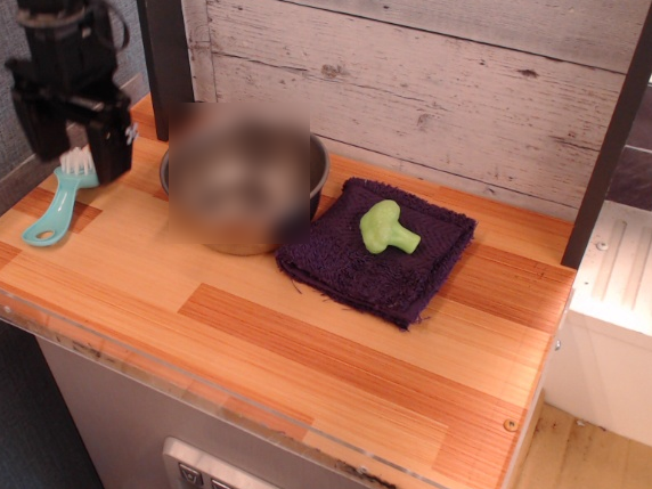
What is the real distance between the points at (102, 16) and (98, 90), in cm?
4.6
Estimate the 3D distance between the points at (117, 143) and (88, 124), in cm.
2.1
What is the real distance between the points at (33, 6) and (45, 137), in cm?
10.3
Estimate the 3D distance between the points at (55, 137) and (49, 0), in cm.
11.4
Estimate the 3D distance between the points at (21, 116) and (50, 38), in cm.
7.7
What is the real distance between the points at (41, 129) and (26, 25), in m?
0.089
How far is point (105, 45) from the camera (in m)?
0.442
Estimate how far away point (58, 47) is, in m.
0.410
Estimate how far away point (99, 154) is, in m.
0.444
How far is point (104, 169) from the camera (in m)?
0.452
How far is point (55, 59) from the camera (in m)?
0.417
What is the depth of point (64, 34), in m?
0.409
